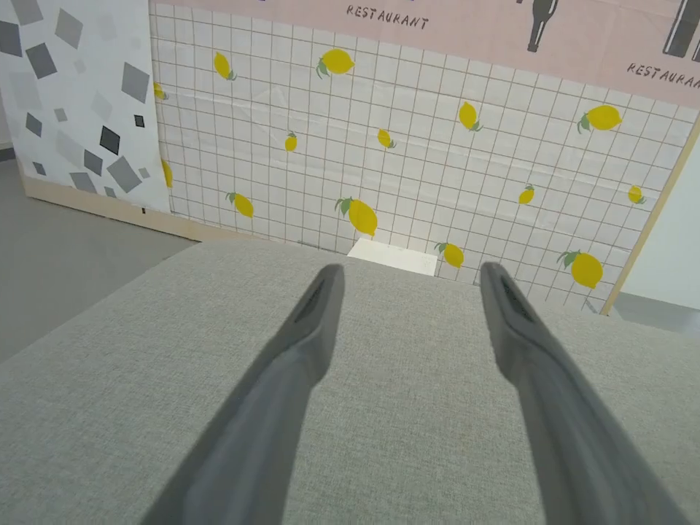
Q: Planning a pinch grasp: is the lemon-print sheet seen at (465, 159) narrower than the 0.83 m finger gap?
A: yes
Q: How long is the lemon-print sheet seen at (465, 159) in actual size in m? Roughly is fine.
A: approximately 1.27 m
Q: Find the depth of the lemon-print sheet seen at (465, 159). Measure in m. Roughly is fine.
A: approximately 0.86 m
